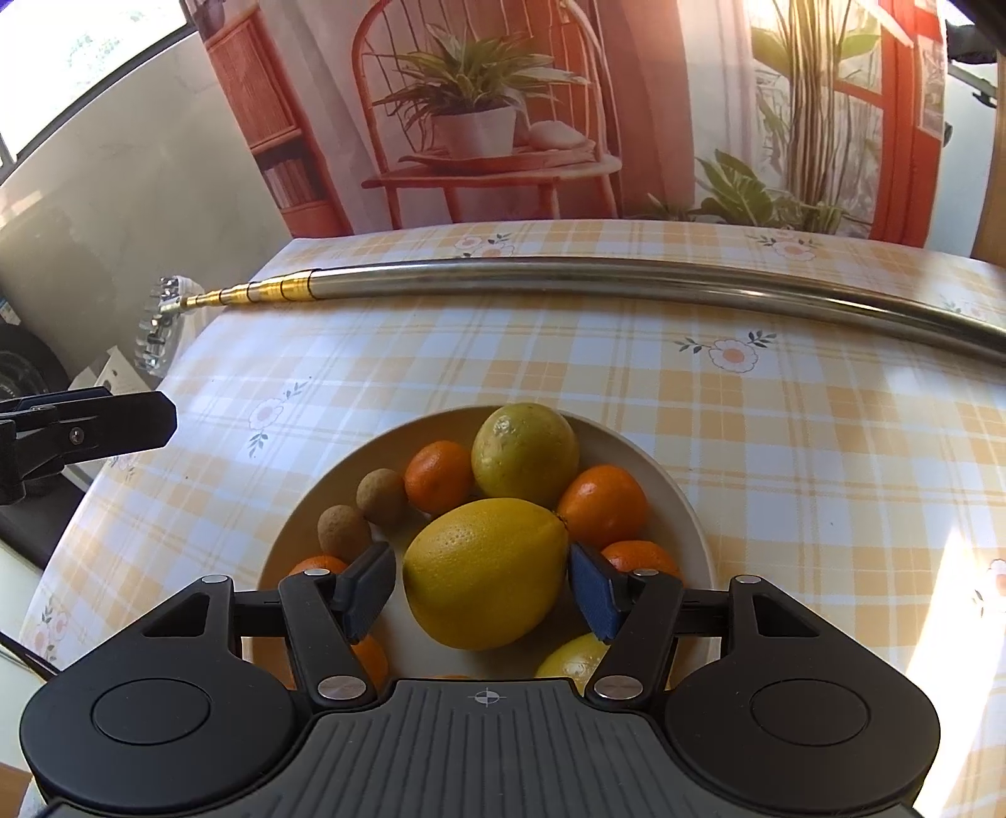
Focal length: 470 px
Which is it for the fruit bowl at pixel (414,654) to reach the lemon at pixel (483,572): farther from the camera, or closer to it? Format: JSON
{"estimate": "closer"}
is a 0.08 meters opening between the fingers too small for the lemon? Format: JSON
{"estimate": false}
